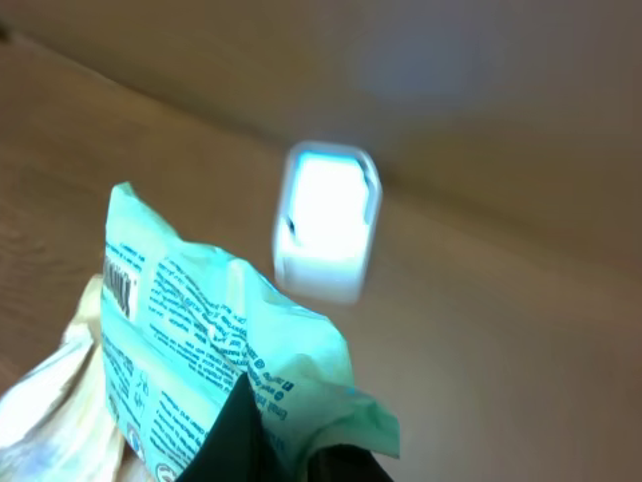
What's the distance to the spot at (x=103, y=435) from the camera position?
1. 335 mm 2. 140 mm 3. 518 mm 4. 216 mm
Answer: 1
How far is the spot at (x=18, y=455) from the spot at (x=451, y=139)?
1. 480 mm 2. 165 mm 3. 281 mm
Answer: 1
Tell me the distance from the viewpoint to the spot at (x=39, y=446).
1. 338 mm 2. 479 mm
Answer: 1
